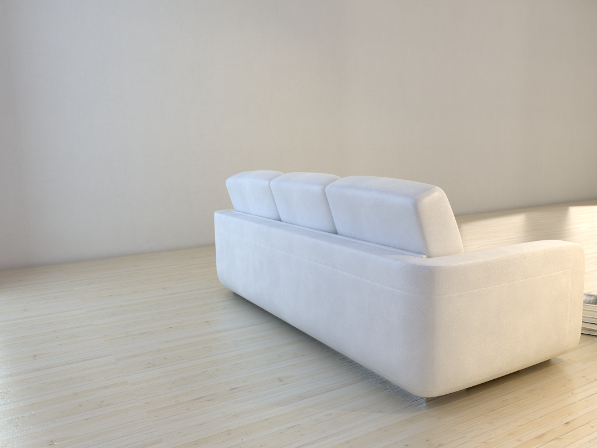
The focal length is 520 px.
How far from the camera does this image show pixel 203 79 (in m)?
5.21

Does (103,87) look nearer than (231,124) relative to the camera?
Yes

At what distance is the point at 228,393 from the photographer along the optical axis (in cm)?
213

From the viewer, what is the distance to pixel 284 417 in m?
1.93

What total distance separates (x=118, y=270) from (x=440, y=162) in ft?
14.7

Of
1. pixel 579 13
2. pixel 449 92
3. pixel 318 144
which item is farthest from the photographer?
pixel 579 13

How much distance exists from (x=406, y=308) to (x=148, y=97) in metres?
3.88

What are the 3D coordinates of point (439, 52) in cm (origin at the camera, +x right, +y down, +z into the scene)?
(184, -223, 675)

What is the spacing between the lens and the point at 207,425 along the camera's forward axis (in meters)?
1.88

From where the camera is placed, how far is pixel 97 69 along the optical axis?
4.71m

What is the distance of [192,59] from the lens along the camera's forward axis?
513 centimetres

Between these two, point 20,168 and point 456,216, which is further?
point 456,216

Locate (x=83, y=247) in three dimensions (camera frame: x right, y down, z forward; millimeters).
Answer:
(-2002, 215, 4819)

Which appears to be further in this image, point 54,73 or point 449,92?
point 449,92

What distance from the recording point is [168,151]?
16.8ft

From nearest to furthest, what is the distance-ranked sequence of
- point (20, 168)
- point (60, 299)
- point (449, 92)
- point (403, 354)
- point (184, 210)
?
1. point (403, 354)
2. point (60, 299)
3. point (20, 168)
4. point (184, 210)
5. point (449, 92)

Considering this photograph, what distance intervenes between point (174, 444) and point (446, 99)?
6170 millimetres

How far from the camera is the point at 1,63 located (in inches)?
170

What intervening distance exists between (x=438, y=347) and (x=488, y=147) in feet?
20.3

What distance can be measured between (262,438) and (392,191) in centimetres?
104

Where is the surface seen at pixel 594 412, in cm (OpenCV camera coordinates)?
(109, 70, 191)

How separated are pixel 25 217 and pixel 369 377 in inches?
143

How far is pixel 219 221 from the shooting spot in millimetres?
3446
